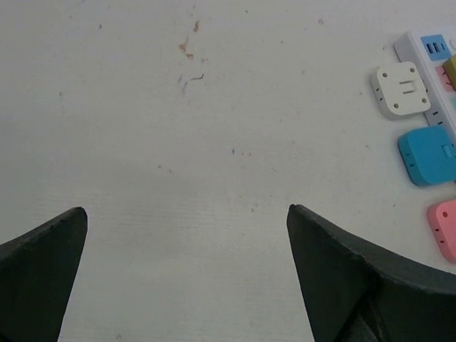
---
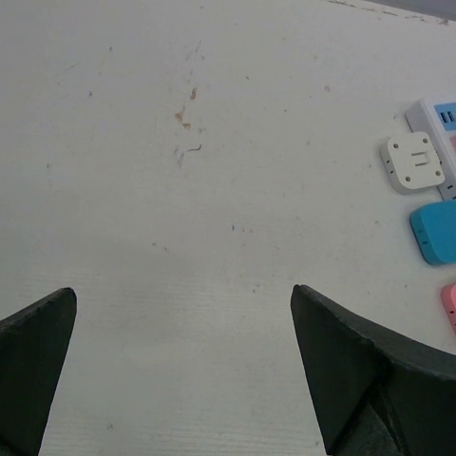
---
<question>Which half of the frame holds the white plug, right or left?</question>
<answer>Right.</answer>
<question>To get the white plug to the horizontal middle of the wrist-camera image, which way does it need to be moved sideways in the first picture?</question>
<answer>Left.</answer>
